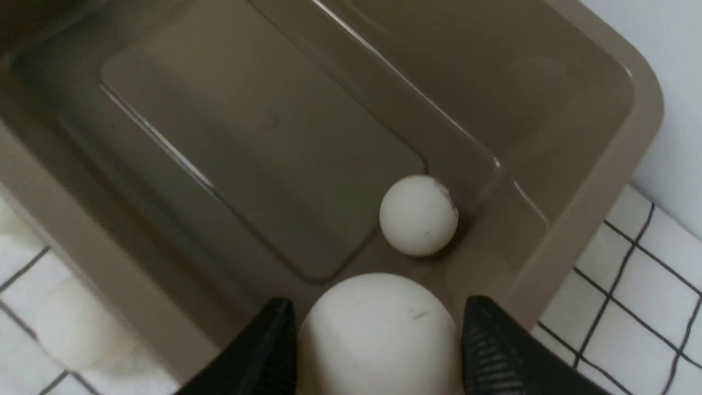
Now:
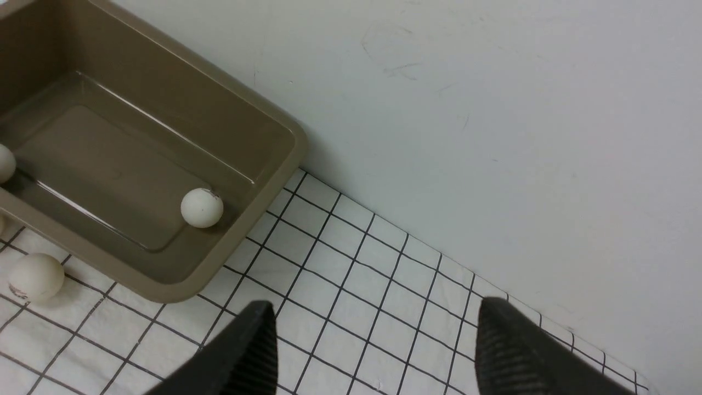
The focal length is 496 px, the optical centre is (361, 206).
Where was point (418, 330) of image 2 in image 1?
out of view
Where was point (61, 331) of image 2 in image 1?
out of view
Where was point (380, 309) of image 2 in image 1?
out of view
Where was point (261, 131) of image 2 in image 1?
[547, 64]
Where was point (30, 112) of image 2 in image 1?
out of view
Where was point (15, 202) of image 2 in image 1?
[27, 171]
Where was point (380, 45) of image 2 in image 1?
out of view
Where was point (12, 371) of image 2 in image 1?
out of view
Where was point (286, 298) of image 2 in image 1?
out of view
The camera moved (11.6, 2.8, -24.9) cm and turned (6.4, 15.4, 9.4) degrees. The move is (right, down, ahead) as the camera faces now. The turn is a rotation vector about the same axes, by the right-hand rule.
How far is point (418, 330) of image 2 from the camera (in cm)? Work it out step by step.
Match in image 1: out of view, so can't triangulate
Depth by eye ≈ 53.8 cm
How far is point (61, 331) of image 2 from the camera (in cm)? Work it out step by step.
Match in image 1: out of view, so can't triangulate
Depth by eye ≈ 42.0 cm
